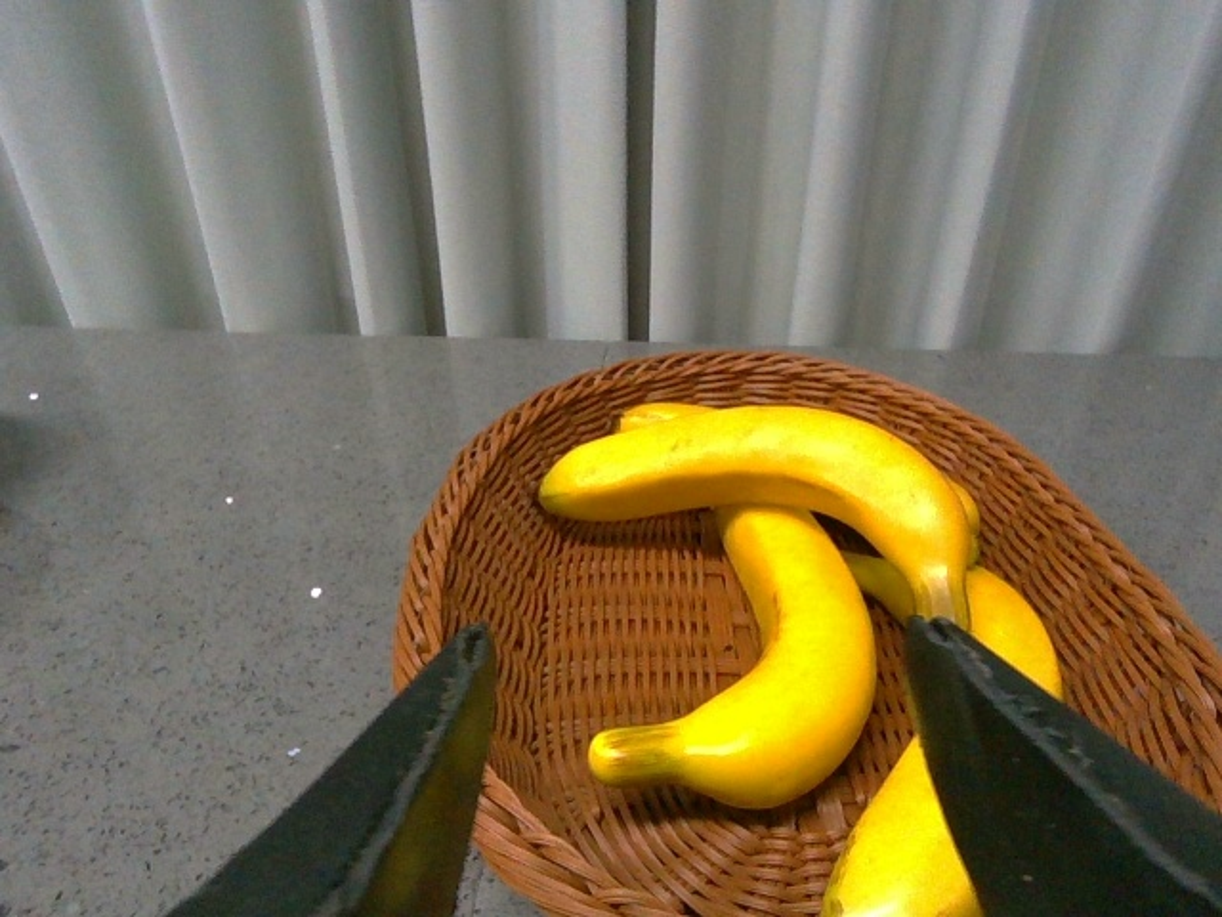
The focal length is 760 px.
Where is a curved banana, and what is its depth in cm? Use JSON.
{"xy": [833, 463], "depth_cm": 30.6}
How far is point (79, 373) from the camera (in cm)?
58.5
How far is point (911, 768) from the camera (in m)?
0.23
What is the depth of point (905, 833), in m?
0.20
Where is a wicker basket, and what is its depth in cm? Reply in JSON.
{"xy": [621, 621], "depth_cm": 32.4}
